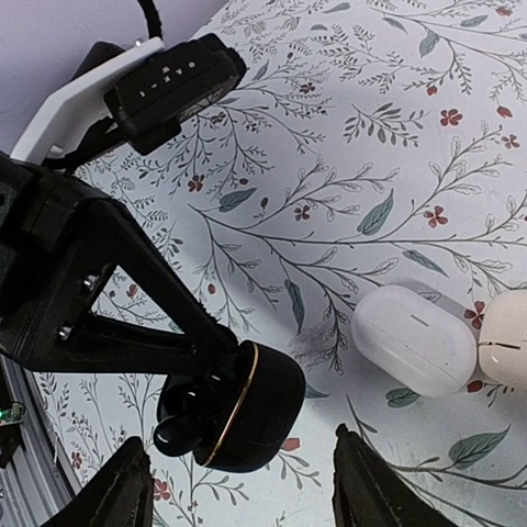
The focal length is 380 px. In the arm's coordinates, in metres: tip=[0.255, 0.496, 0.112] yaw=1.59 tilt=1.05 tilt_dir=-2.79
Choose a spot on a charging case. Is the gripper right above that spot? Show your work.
Charging case: at (422, 345)
Spot straight below the gripper: (342, 448)
Offset right in the picture ~ 0.049 m
Offset up in the picture ~ 0.040 m
Picture right, in the arm's axes = (cos(yaw), sin(yaw)) = (cos(1.59), sin(1.59)) = (-0.019, 1.000)
Picture up, in the arm's axes = (-sin(yaw), cos(yaw)) = (-1.000, -0.019)
Move = offset right * picture right + offset up * picture up = 0.049 * (-0.019, 1.000) + 0.040 * (-1.000, -0.019) = (-0.041, 0.048) m
Target = tip + move = (0.255, 0.496) + (-0.041, 0.048) = (0.214, 0.544) m
Length of the move = sqrt((-0.041)**2 + 0.048**2) = 0.063 m
Lined up (within 0.02 m)? 0.063 >= 0.02, so no
